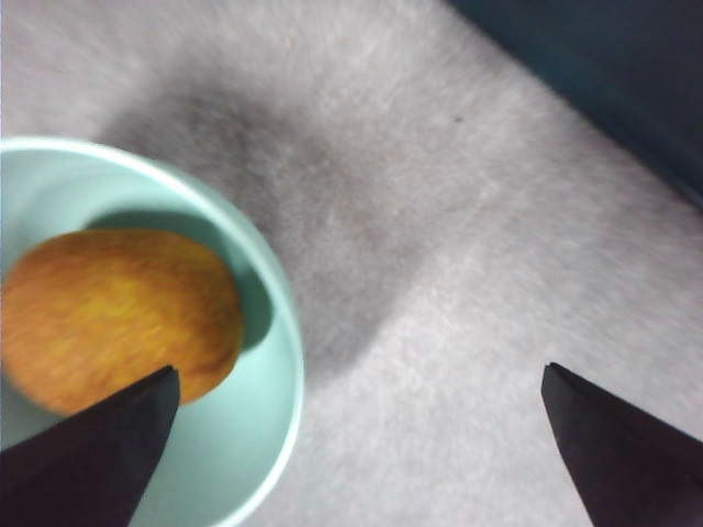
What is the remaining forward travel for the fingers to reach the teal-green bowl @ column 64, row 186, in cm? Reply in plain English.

The forward distance from the fingertips along the gripper's pointing direction to the teal-green bowl @ column 64, row 186 is 4.7 centimeters.

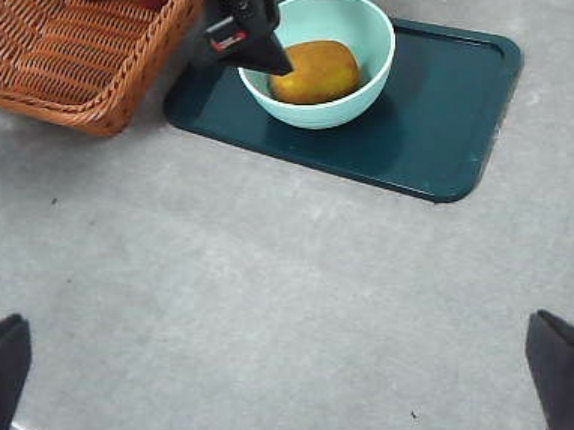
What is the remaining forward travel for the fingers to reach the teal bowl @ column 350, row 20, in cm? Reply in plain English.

The forward distance from the fingertips along the gripper's pointing direction to the teal bowl @ column 350, row 20 is 44.5 centimeters.

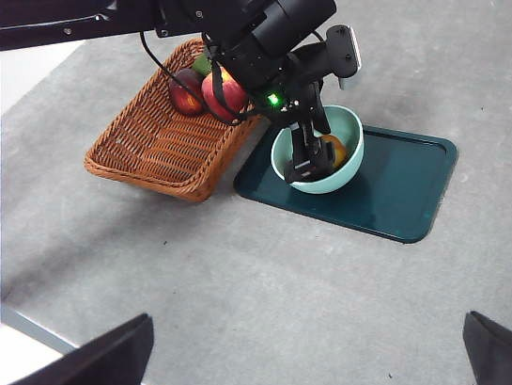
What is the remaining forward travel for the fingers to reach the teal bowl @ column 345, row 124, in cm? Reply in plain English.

The forward distance from the fingertips along the gripper's pointing direction to the teal bowl @ column 345, row 124 is 43.4 centimeters.

